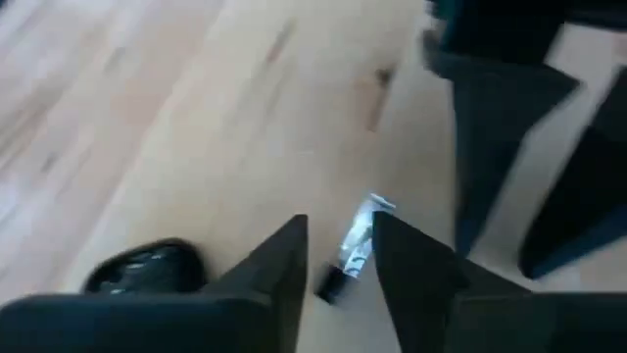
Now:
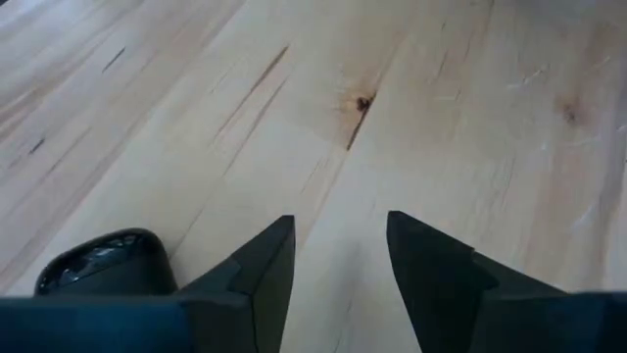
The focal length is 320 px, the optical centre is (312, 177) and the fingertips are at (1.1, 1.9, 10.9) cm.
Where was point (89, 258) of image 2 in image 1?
[124, 270]
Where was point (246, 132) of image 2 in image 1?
[257, 125]
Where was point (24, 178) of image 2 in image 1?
[43, 197]
